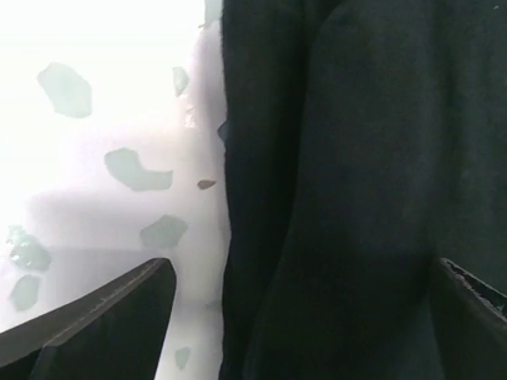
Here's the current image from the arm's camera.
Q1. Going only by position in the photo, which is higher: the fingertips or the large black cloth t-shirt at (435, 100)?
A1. The large black cloth t-shirt at (435, 100)

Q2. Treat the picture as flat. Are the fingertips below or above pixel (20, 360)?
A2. Above

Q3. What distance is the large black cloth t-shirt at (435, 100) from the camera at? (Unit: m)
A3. 0.138 m

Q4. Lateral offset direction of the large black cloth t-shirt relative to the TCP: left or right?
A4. Right

